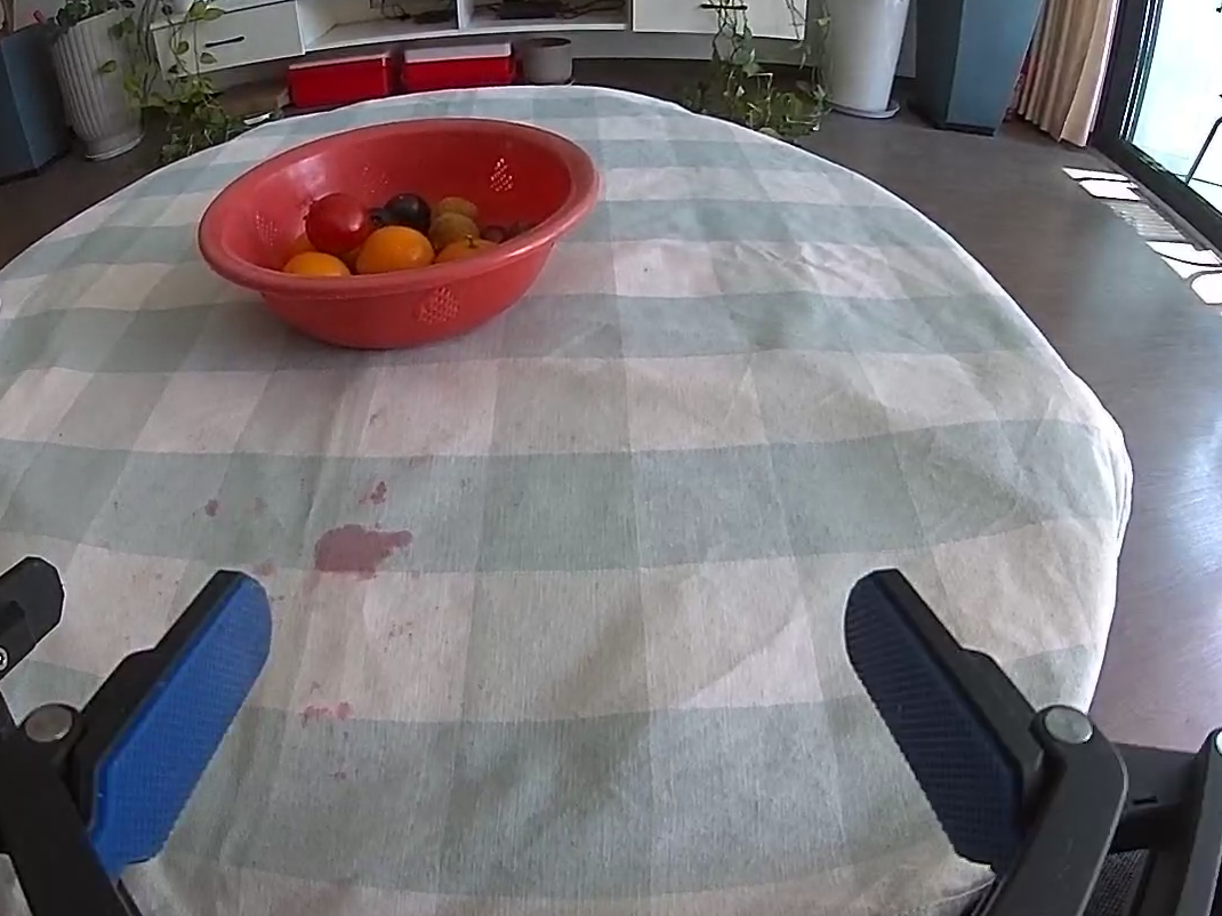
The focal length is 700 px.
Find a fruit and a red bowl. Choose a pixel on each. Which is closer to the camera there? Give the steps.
Fruit: pixel (391, 250), depth ≈ 31.9 cm
Red bowl: pixel (524, 173), depth ≈ 37.4 cm
Comparison: 31.9 < 37.4
Answer: fruit
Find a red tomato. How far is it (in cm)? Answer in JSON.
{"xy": [339, 224], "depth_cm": 31.4}
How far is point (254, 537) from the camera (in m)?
0.231
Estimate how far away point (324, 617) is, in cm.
20.6
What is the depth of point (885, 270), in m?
0.358
